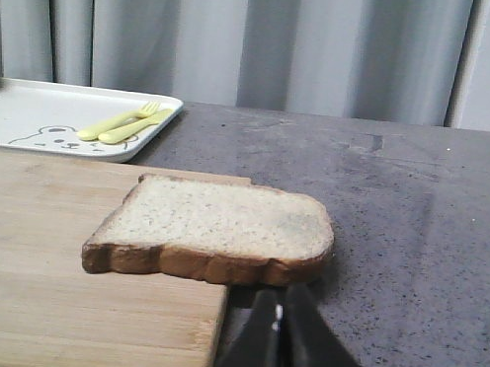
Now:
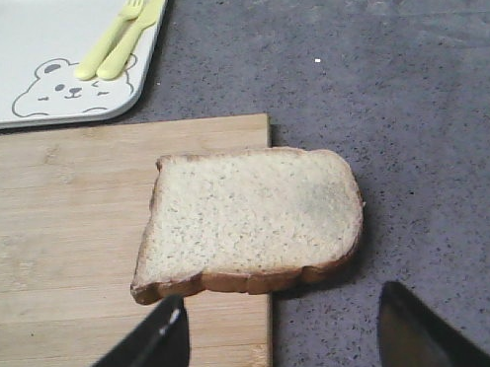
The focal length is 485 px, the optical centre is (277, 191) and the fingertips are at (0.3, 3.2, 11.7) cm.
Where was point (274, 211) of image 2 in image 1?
[247, 221]
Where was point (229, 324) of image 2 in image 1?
[179, 300]
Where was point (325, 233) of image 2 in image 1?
[295, 242]
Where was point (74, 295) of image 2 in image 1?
[15, 255]
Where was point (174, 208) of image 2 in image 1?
[148, 204]
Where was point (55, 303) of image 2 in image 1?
out of view
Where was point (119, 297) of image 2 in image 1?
[63, 264]
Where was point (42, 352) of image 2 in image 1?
out of view
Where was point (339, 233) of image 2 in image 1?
[309, 245]
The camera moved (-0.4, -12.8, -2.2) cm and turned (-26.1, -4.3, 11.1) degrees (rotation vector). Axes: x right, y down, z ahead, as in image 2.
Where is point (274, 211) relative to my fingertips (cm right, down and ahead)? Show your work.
In image 1: (247, 221)
Lens distortion: small
With the camera's turn undone = (247, 221) rotated by (26.1, 4.3, -11.1) degrees = (267, -7)
Parallax in y = -7 - 211 = -218 px
Pixels from centre = -7 - 191 = -198 px
Depth = (focal length * move down - pixels from centre * move ahead) / parallax = (485 * (-12.8) - (-198) * (-2.2)) / (-218) = (-6208 - 435.6) / (-218) = -6643.6 / (-218) = 30.5 cm
Right of the camera = (x - centre x) * depth / focal length = (274 - 277) * 30.5 / 485 = -0.2 cm
Down from the camera = (y - centre y) * depth / focal length = (211 - 191) * 30.5 / 485 = 1.3 cm
From the fingertips = (right, down, depth) - fingertips = (-0.2, 1.3, 30.5) - (0.3, 3.2, 11.7) = (-0.5, -1.9, 18.8) cm
Between the fingers? no
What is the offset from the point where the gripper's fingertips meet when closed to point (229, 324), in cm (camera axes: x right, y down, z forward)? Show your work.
In image 1: (179, 300)
Lens distortion: small
With the camera's turn undone = (179, 300) rotated by (26.1, 4.3, -11.1) degrees = (218, 90)
Parallax in y = 90 - 324 = -234 px
Pixels from centre = 90 - 191 = -101 px
Depth = (focal length * move down - pixels from centre * move ahead) / parallax = (485 * (-12.8) - (-101) * (-2.2)) / (-234) = (-6208 - 222.2) / (-234) = -6430.2 / (-234) = 27.5 cm
Right of the camera = (x - centre x) * depth / focal length = (229 - 277) * 27.5 / 485 = -2.7 cm
Down from the camera = (y - centre y) * depth / focal length = (324 - 191) * 27.5 / 485 = 7.5 cm
From the fingertips = (right, down, depth) - fingertips = (-2.7, 7.5, 27.5) - (0.3, 3.2, 11.7) = (-3.0, 4.3, 15.8) cm
Between the fingers? no
